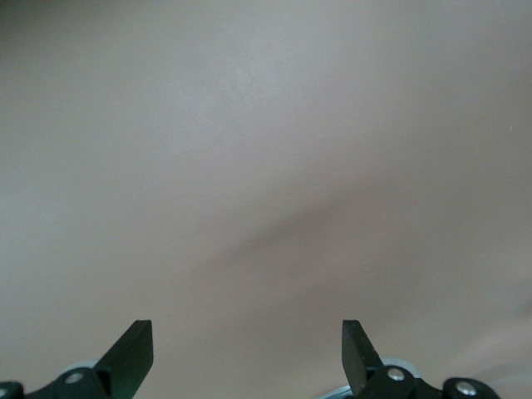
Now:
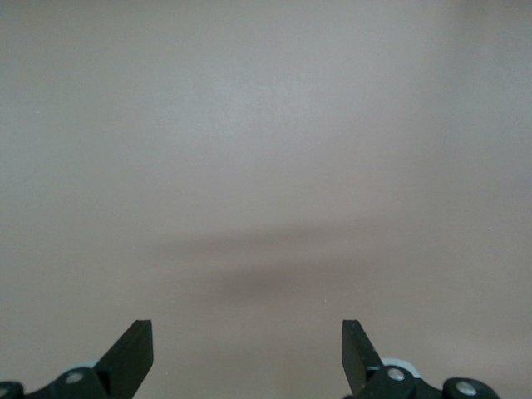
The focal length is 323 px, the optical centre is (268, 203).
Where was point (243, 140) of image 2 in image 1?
[224, 140]
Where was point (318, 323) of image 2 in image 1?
[367, 284]
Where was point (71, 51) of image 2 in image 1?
[29, 126]
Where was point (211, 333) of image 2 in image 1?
[270, 329]
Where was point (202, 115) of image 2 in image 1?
[175, 134]
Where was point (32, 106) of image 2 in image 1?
[21, 192]
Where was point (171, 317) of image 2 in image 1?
[228, 328]
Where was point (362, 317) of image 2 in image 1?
[408, 263]
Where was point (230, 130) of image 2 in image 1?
[207, 136]
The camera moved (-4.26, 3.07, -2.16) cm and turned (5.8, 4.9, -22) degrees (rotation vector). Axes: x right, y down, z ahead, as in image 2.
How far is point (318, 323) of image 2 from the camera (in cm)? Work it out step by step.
Same point in image 1: (367, 284)
Lens distortion: small
With the camera's turn undone = (367, 284) rotated by (-5.8, -4.9, 22) degrees = (297, 344)
Parallax in x = 297 - 318 = -21 px
Pixels from centre = 297 - 268 = 29 px
Depth = (focal length * move right - pixels from centre * move ahead) / parallax = (323 * (-4.26) - 29 * (-2.16)) / (-21) = (-1375.98 - (-62.64)) / (-21) = -1313.34 / (-21) = 62.5 cm
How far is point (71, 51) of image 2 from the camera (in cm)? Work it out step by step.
Same point in image 1: (29, 126)
Lens distortion: small
With the camera's turn undone = (29, 126) rotated by (-5.8, -4.9, 22) degrees = (36, 64)
Parallax in x = 36 - 71 = -35 px
Pixels from centre = 36 - 268 = -232 px
Depth = (focal length * move right - pixels from centre * move ahead) / parallax = (323 * (-4.26) - (-232) * (-2.16)) / (-35) = (-1375.98 - 501.12) / (-35) = -1877.1 / (-35) = 53.6 cm
